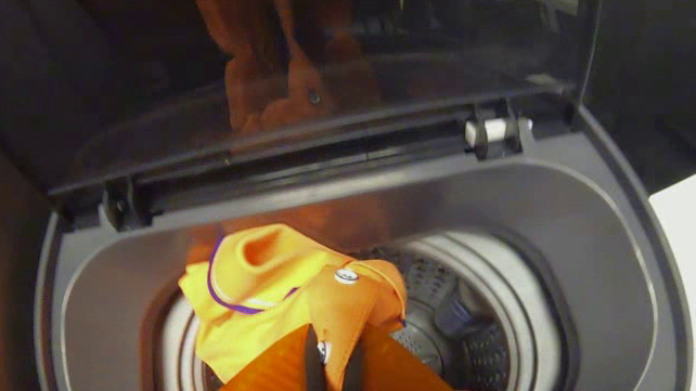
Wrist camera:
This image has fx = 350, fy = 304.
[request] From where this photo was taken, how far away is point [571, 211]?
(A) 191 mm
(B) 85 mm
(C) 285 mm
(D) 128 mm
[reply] A
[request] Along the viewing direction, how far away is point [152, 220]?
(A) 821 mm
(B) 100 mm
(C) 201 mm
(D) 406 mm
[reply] C
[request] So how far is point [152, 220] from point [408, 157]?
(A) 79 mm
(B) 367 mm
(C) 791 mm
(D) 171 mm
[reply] D
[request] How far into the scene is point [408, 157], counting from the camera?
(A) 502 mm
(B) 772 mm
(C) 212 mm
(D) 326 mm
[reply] C
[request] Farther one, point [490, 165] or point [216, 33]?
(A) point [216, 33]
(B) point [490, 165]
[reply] B
